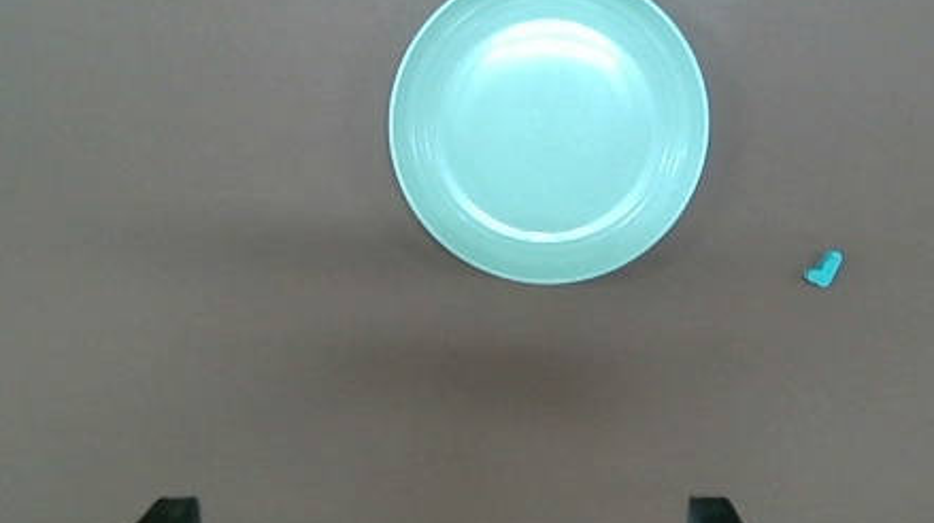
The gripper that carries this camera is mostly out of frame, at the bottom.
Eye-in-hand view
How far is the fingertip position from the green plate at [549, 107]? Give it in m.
0.384m

